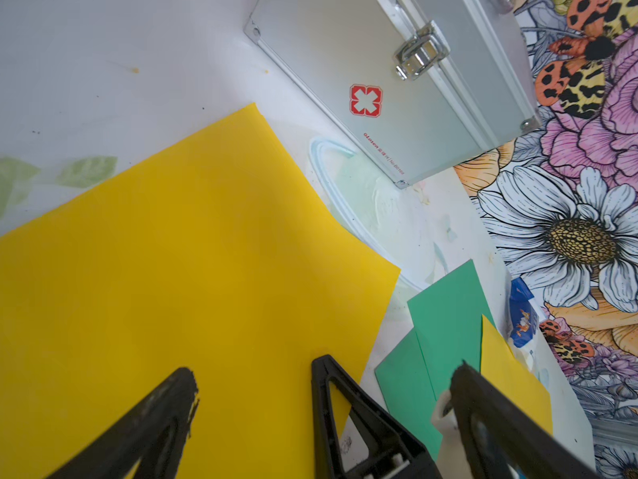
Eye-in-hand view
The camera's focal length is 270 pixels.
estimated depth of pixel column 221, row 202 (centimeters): 20.1
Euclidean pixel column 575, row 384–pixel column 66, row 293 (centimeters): 97.0
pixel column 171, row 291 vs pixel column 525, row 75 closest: pixel column 171, row 291
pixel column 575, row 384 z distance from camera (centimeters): 65.4
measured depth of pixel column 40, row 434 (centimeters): 12.6
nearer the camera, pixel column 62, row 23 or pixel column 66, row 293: pixel column 66, row 293
